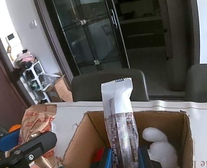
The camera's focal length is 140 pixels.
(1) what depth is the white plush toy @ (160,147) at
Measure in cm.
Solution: 25.2 cm
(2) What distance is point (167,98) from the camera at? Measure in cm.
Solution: 152.4 cm
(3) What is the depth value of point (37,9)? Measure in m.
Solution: 1.369 m
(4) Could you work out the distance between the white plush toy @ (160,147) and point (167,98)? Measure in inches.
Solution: 55.9 in
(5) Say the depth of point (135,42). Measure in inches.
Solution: 120.5 in
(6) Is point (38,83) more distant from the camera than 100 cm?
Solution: yes
